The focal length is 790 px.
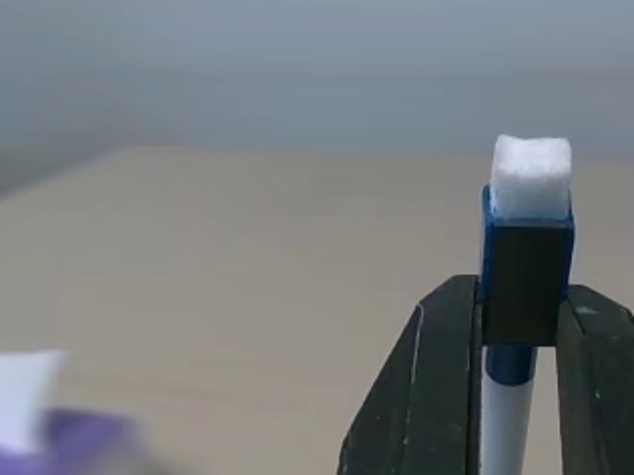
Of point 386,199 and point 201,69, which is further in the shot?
point 201,69

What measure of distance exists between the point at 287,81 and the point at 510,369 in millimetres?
1524

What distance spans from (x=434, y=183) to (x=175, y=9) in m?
0.903

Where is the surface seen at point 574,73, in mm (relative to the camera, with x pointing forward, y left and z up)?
(1349, -457, 293)

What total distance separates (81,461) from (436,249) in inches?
17.51

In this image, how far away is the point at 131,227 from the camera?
927 millimetres

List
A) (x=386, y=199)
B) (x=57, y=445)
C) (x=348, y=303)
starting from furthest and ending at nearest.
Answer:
(x=386, y=199) → (x=348, y=303) → (x=57, y=445)

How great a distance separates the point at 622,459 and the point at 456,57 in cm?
142.0

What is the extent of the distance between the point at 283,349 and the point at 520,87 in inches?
37.74

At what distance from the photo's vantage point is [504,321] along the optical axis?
0.388ft

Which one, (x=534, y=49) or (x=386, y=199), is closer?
(x=386, y=199)

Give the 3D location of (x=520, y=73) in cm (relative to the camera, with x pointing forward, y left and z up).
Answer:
(139.2, -37.0, 29.9)

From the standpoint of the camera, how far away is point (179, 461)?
1.596 feet

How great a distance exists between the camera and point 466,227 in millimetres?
811

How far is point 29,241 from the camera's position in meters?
0.917

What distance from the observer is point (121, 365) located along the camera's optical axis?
61.2cm

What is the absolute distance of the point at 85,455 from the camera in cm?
39.9

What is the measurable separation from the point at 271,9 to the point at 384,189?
0.735 m

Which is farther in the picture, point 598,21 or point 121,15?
point 121,15

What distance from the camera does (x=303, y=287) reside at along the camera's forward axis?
0.709 meters

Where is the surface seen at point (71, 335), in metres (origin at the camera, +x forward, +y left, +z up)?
(0.672, 0.195, -0.079)

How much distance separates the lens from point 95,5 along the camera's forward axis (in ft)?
5.715

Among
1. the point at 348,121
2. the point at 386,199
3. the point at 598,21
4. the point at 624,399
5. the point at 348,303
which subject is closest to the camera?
the point at 624,399
